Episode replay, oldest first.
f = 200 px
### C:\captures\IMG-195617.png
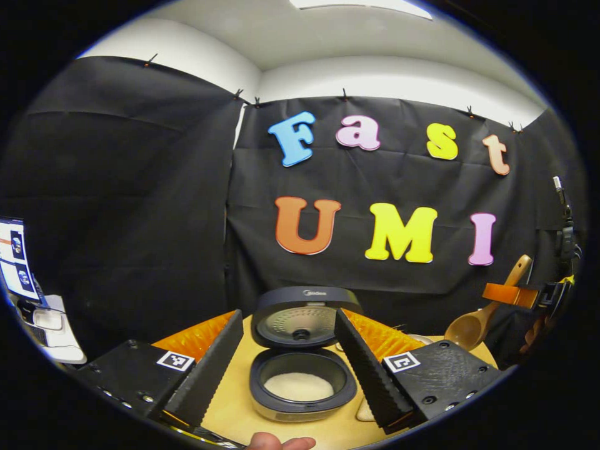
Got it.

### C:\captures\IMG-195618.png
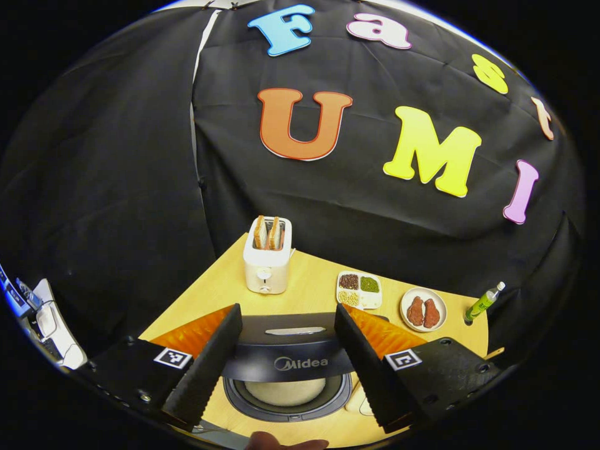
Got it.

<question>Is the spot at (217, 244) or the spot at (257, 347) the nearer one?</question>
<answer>The spot at (257, 347)</answer>
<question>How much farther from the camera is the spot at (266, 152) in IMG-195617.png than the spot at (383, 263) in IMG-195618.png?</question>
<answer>236 mm</answer>
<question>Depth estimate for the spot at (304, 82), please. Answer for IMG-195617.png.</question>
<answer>1150 mm</answer>
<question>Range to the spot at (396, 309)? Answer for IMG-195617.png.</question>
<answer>790 mm</answer>
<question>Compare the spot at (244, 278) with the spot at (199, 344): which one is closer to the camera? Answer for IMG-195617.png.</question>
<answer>The spot at (199, 344)</answer>
